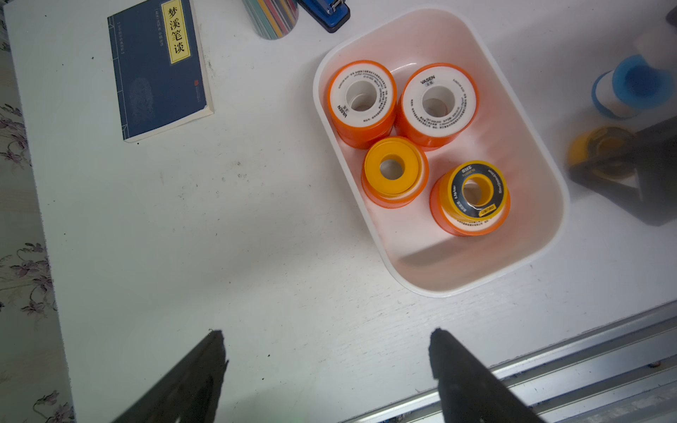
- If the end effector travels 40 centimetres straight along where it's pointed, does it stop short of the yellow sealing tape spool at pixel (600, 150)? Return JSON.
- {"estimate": false}
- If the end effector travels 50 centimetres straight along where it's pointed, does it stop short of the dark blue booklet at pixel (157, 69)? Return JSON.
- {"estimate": false}
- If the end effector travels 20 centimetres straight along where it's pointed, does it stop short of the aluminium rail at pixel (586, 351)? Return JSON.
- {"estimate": false}
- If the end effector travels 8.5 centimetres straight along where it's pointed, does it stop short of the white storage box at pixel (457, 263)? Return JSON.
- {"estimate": true}
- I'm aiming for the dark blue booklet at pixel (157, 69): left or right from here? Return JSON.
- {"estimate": "left"}
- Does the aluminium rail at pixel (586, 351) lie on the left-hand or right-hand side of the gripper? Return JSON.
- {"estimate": "right"}
